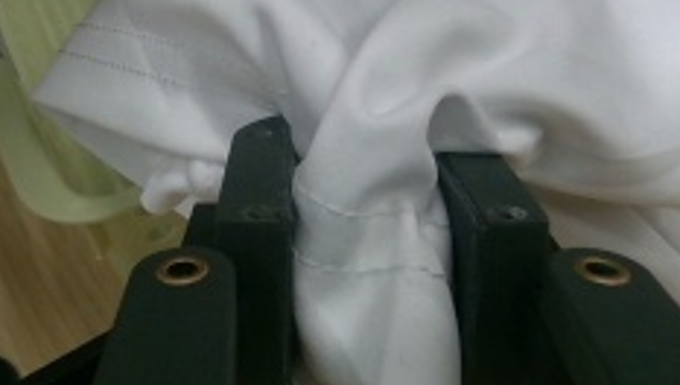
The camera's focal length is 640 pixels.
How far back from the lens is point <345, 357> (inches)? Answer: 3.2 in.
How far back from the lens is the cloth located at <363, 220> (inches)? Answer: 3.4 in.
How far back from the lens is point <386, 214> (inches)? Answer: 3.4 in.
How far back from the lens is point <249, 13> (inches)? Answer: 4.0 in.
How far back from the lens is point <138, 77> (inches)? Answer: 4.3 in.
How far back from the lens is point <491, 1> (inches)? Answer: 3.8 in.
